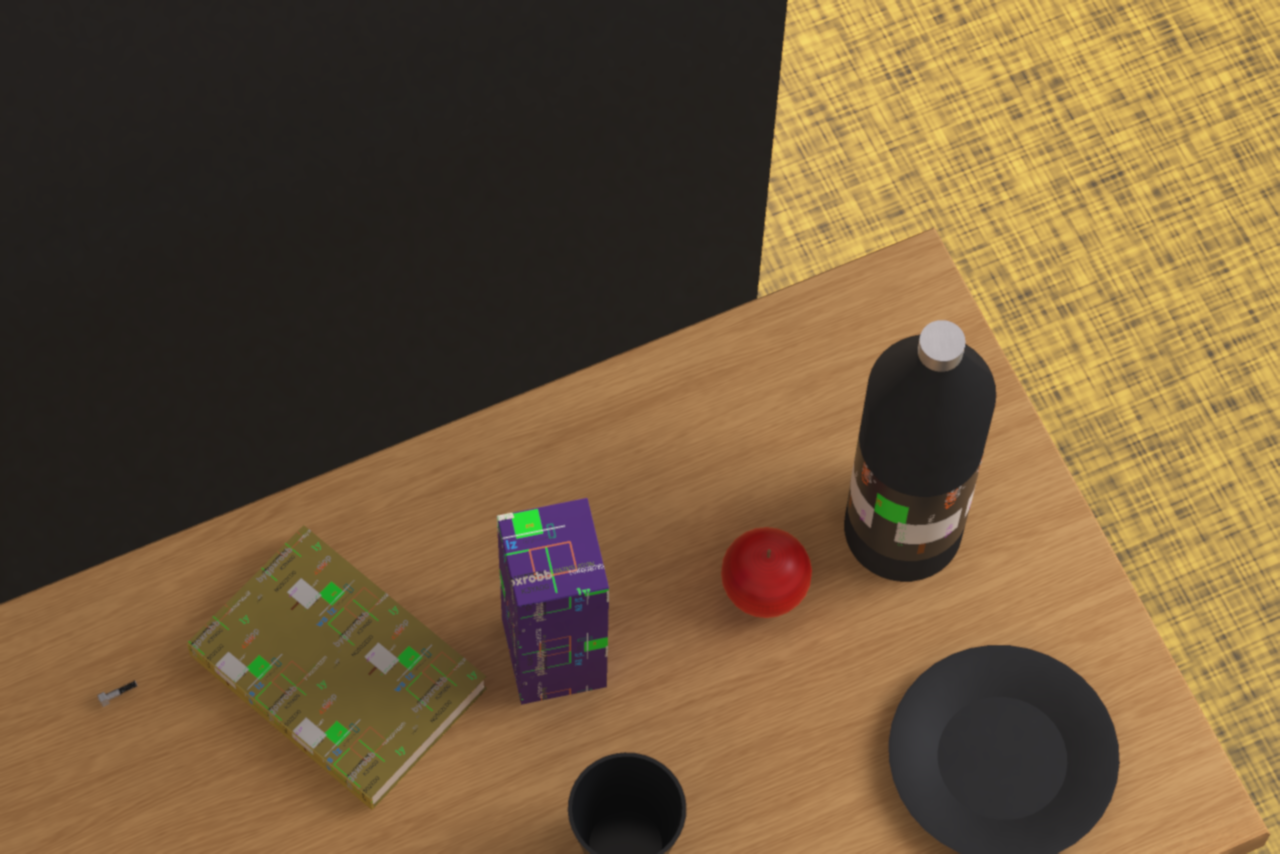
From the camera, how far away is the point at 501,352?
3.277 m

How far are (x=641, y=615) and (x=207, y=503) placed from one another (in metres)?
0.780

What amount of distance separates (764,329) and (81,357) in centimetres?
59.4

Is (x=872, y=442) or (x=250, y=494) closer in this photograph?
(x=872, y=442)

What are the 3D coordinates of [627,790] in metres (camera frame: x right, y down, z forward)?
(-0.009, 0.256, 2.523)

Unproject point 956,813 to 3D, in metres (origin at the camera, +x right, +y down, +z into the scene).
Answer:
(0.225, 0.274, 2.546)

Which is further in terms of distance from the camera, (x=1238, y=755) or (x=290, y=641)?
(x=1238, y=755)

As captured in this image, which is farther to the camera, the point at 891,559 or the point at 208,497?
the point at 208,497

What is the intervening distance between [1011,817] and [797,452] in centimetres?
32.1

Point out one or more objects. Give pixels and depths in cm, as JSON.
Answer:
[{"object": "plate", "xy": [1004, 752], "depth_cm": 257.1}, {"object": "bottle", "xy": [918, 453], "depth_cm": 242.6}]

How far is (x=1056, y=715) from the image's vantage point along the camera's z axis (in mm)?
2581

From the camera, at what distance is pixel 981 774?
2.564 meters

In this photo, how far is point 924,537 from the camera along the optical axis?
2555mm

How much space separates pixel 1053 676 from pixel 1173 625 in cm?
78.9

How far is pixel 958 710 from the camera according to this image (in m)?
2.584

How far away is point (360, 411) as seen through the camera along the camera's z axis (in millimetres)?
3255

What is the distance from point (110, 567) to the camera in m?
2.624

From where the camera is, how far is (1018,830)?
2.541 m
